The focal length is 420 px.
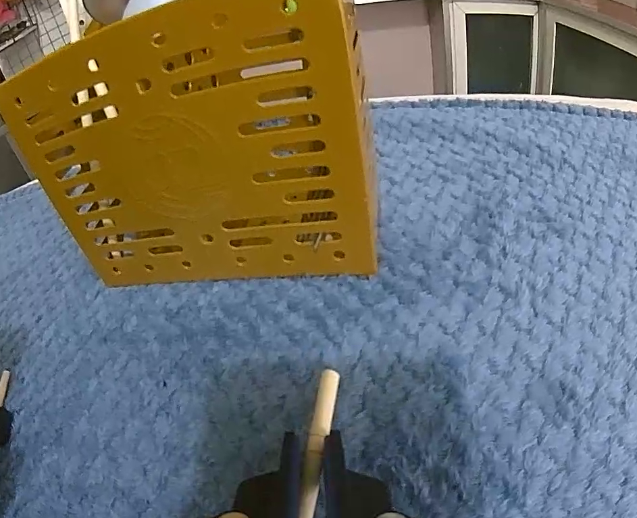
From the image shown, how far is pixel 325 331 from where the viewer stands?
0.165 meters

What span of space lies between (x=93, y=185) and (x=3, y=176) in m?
1.796

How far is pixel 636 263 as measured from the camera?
0.165m

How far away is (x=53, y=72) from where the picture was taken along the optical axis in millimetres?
127

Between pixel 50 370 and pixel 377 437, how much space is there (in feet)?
0.544

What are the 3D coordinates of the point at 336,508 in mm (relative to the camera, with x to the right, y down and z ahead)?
(4, 54, 79)

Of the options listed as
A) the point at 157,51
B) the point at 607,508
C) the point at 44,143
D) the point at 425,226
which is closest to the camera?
the point at 607,508

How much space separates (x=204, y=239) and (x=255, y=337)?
51 millimetres

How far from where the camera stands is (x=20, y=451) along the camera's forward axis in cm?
14.3

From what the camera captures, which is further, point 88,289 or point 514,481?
point 88,289

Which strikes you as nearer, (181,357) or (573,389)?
(573,389)

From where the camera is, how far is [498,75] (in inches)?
42.32

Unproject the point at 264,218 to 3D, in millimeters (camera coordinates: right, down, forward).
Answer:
(-22, -17, 171)

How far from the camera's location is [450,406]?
13.2 cm

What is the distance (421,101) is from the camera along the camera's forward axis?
0.310 m

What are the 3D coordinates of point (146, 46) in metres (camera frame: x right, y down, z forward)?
(-0.057, -0.076, 0.122)

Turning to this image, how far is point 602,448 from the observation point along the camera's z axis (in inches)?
4.27

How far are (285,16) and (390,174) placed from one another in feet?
0.458

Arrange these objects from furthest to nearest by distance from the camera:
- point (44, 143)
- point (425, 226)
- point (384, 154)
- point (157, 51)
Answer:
point (384, 154)
point (425, 226)
point (44, 143)
point (157, 51)

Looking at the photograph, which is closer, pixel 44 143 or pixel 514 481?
pixel 514 481

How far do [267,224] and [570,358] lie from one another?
13.4 centimetres

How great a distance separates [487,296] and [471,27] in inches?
42.70

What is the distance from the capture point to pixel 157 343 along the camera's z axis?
0.177 m
